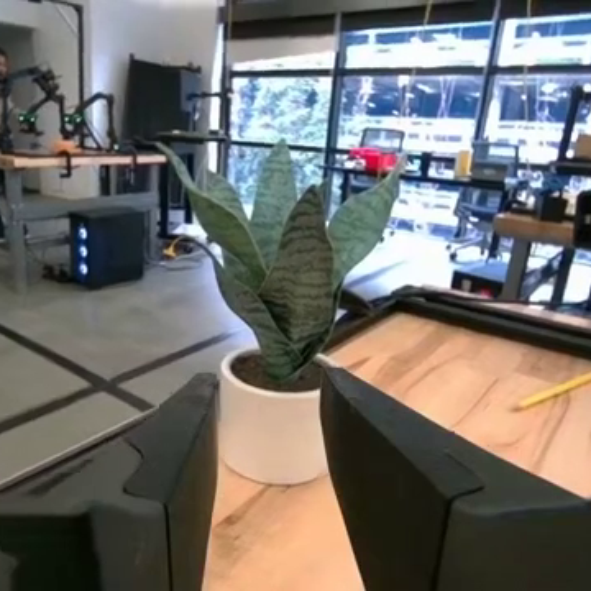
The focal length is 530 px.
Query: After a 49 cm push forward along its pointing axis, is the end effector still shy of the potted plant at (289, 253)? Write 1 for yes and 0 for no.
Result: 0
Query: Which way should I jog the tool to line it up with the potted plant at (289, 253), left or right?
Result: right
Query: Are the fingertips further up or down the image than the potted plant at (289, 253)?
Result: down
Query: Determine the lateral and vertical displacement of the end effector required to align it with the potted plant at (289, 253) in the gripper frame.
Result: right by 3.3 cm, down by 2.7 cm
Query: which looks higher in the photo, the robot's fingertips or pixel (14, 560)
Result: the robot's fingertips
